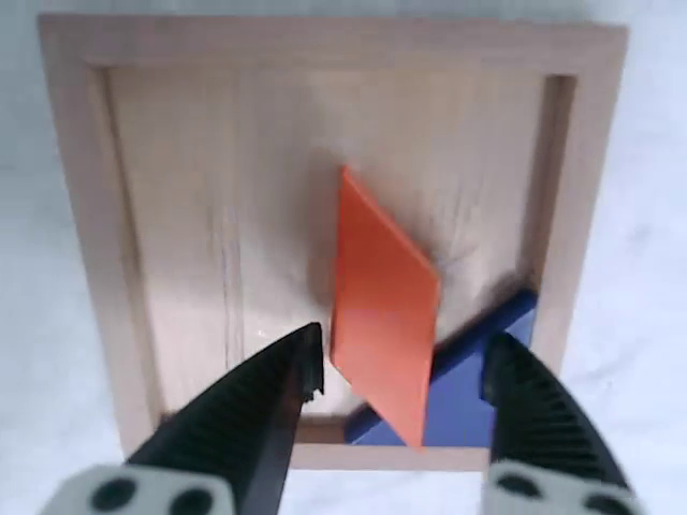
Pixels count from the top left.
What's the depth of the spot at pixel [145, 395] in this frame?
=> 0.137 m.
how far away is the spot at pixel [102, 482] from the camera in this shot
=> 0.071 m.
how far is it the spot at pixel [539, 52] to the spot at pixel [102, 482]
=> 0.113 m.
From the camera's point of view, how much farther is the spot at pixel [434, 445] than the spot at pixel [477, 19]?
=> 0.039 m.
